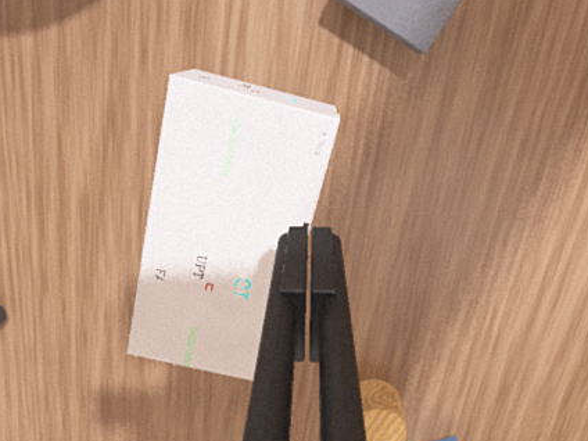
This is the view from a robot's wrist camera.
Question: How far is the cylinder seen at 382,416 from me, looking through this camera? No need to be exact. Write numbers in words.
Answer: Two hundred fifty-three millimetres.

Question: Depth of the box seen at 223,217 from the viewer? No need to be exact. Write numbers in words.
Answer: One hundred ninety-seven millimetres.

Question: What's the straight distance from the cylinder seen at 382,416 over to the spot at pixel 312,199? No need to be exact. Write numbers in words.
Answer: One hundred thirty-eight millimetres.

